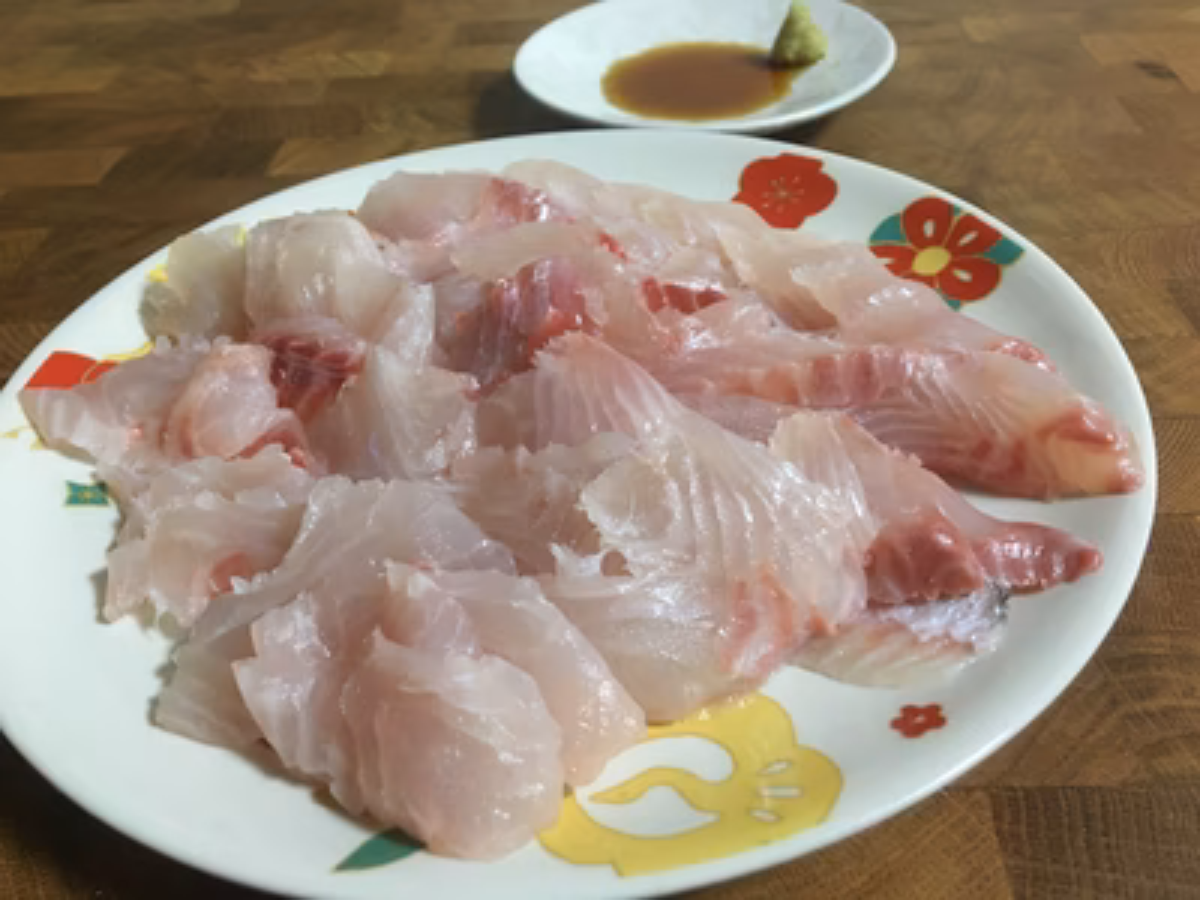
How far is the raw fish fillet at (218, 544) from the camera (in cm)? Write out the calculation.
Edges: (117, 479), (314, 479)
Actual span ≈ 3.9 cm
Span in the image = 314 - 117 = 197 px
Focal length ≈ 1000 px
Depth = focal length · actual span / span in the image = 1000 · 3.9 / 197 = 19.8 cm
